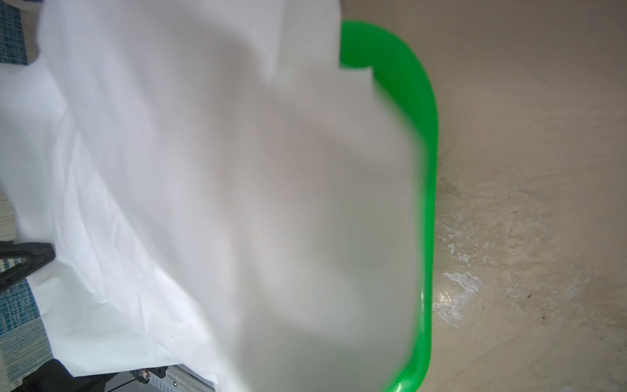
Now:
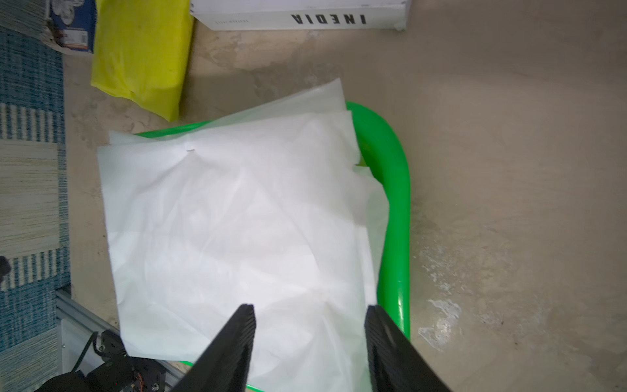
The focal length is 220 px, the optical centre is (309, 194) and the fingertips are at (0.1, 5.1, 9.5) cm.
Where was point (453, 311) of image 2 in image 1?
[472, 284]
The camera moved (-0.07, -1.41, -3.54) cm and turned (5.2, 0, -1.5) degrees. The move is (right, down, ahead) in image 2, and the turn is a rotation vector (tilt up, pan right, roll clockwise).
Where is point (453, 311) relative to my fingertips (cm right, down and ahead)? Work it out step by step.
Match in image 1: (472, 284)
Lens distortion: small
With the camera's turn undone = (472, 284) rotated by (-5.2, 0, 1.5) degrees = (476, 313)
Disparity in x = 476 - 453 = 23 px
Pixels from centre = 476 - 309 = 167 px
Depth = (focal length * move right - pixels from centre * move ahead) / disparity = (220 * (-0.07) - 167 * (-3.54)) / 23 = (-15.4 - (-591.18)) / 23 = 575.78 / 23 = 25.0 cm
Right of the camera: about 16.4 cm
Down from the camera: about 12.4 cm
Offset = (right, down, depth) - fingertips = (16.4, 12.4, 25.0) - (0.1, 5.1, 9.5) = (16.3, 7.3, 15.5) cm
Between the fingers? no
